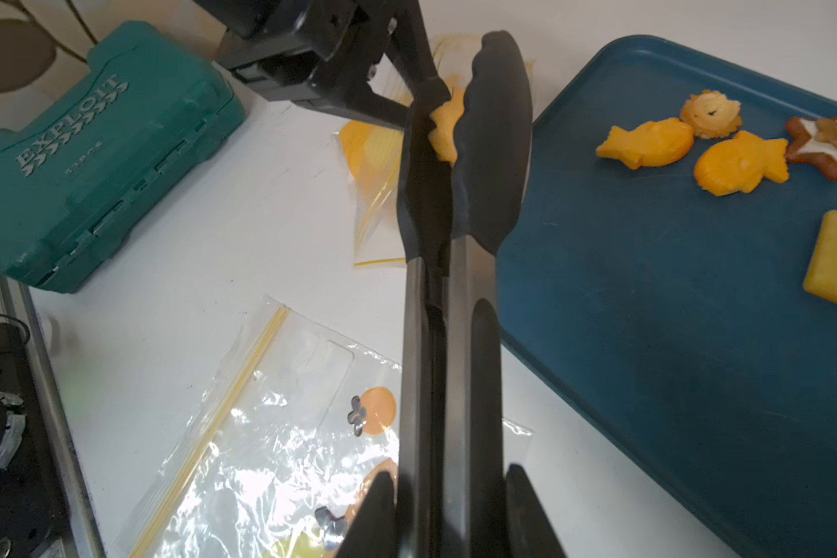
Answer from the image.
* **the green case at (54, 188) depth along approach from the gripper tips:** 27.6 centimetres.
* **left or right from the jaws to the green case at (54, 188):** Left.
